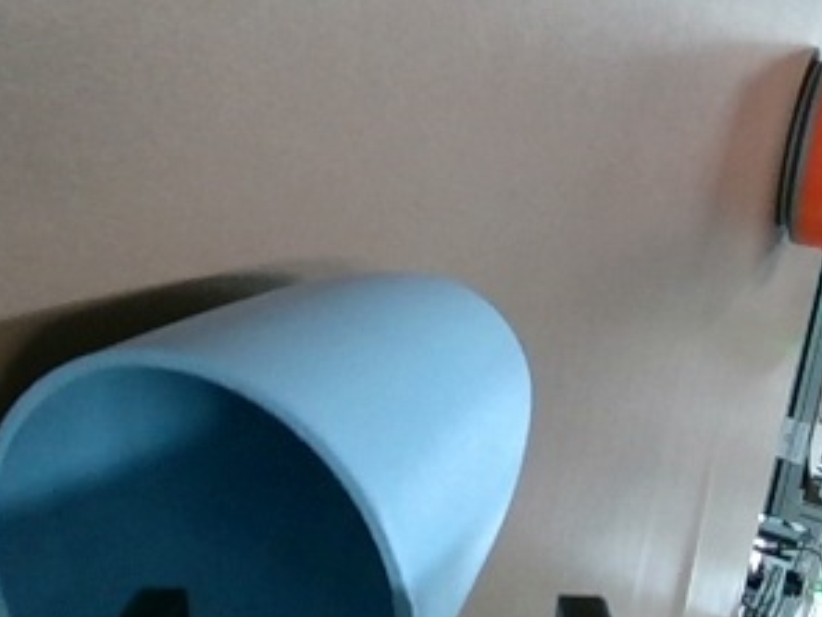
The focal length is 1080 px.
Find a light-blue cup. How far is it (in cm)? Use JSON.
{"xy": [254, 487], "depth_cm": 21.7}
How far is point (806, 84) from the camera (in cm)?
95.4
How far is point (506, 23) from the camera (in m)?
0.334
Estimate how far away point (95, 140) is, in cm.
18.6
